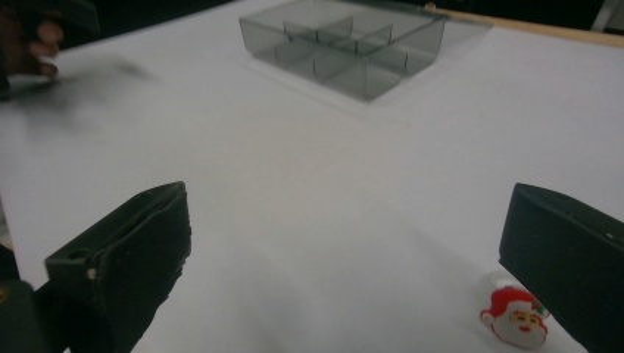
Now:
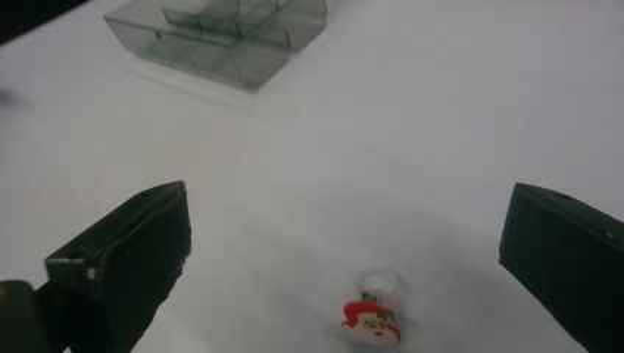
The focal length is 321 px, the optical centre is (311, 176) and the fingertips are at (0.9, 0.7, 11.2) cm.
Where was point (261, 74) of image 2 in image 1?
[376, 89]
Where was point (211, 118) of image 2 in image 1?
[326, 117]
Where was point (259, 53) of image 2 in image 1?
[376, 71]
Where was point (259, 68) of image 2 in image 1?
[376, 83]
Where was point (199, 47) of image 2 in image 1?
[327, 53]
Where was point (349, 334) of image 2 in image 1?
[485, 326]
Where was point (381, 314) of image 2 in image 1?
[538, 305]
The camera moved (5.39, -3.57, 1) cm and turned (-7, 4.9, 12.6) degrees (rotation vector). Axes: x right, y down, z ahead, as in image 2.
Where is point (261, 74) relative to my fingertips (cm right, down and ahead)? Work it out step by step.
Same point in image 1: (376, 89)
Lens distortion: small
With the camera's turn undone = (376, 89) rotated by (7, -4.9, -12.6) degrees = (325, 37)
Parallax in x = 325 − 261 = 64 px
Pixels from centre = 325 − 311 = 14 px
Depth = (focal length × move right − pixels from centre × move ahead) ÷ parallax = (321 × 5.39 − 14 × 1) ÷ 64 = (1730.19 − 14) ÷ 64 = 1716.19 ÷ 64 = 26.8 cm
Right of the camera = (x − centre x) × depth ÷ focal length = (261 − 311) × 26.8 ÷ 321 = -4.2 cm
Down from the camera = (y − centre y) × depth ÷ focal length = (74 − 176) × 26.8 ÷ 321 = -8.5 cm
Offset = (right, down, depth) − fingertips = (-4.2, -8.5, 26.8) − (0.9, 0.7, 11.2) = (-5.1, -9.2, 15.6) cm
Between the fingers? no
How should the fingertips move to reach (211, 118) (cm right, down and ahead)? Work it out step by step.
Same point in image 1: (326, 117)
Lens distortion: small
With the camera's turn undone = (326, 117) rotated by (7, -4.9, -12.6) degrees = (281, 77)
Parallax in x = 281 − 211 = 70 px
Pixels from centre = 281 − 311 = -30 px
Depth = (focal length × move right − pixels from centre × move ahead) ÷ parallax = (321 × 5.39 − (-30) × 1) ÷ 70 = (1730.19 − (-30)) ÷ 70 = 1760.19 ÷ 70 = 25.1 cm
Right of the camera = (x − centre x) × depth ÷ focal length = (211 − 311) × 25.1 ÷ 321 = -7.8 cm
Down from the camera = (y − centre y) × depth ÷ focal length = (118 − 176) × 25.1 ÷ 321 = -4.5 cm
Offset = (right, down, depth) − fingertips = (-7.8, -4.5, 25.1) − (0.9, 0.7, 11.2) = (-8.7, -5.2, 13.9) cm
Between the fingers? no
